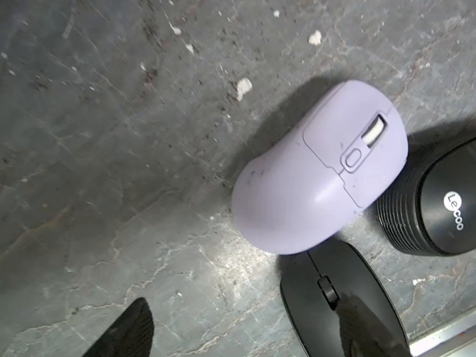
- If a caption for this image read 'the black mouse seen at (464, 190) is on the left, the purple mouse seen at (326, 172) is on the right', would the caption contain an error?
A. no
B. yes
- B. yes
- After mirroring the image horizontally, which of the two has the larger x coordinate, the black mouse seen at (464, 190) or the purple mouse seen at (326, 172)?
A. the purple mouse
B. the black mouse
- A. the purple mouse
